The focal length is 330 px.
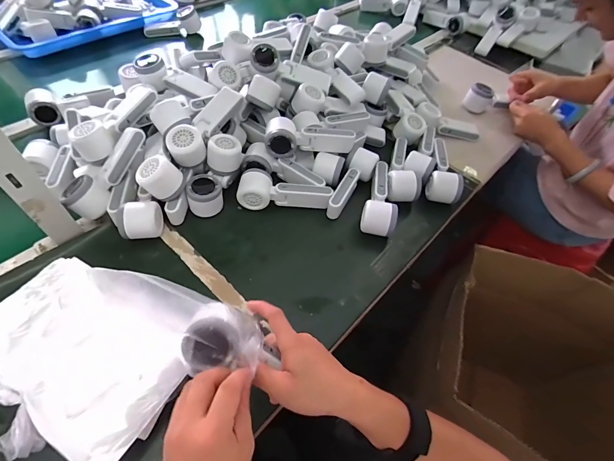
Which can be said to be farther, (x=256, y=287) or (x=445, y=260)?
(x=445, y=260)

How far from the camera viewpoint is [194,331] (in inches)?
12.95

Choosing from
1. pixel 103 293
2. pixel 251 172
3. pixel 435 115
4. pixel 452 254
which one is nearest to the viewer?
pixel 103 293

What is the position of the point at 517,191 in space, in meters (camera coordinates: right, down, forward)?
(0.572, -0.105, 0.894)

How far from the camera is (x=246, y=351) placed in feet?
1.107

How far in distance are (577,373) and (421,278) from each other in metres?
0.585

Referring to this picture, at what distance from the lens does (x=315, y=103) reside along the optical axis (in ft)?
2.150

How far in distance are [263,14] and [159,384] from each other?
205.9 centimetres

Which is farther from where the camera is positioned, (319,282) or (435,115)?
(435,115)

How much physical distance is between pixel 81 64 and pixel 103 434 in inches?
40.79

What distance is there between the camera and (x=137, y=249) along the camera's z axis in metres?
0.525

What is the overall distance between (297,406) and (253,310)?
4.45 inches

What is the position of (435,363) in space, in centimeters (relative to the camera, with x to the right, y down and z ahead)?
(28.1, 29.0, 71.7)

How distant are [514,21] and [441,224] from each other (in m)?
0.866

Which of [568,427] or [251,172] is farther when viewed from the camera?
[568,427]

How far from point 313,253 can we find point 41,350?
0.376 metres

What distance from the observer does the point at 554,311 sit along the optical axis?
34.26 inches

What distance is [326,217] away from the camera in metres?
0.606

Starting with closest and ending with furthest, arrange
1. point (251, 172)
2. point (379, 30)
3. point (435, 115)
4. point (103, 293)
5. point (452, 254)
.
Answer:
point (103, 293) → point (251, 172) → point (435, 115) → point (379, 30) → point (452, 254)

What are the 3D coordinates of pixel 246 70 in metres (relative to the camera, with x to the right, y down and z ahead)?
(-0.126, -0.334, 0.684)

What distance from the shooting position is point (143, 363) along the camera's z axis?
15.24 inches

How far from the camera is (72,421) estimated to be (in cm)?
34.5

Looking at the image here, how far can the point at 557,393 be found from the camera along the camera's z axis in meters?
0.934
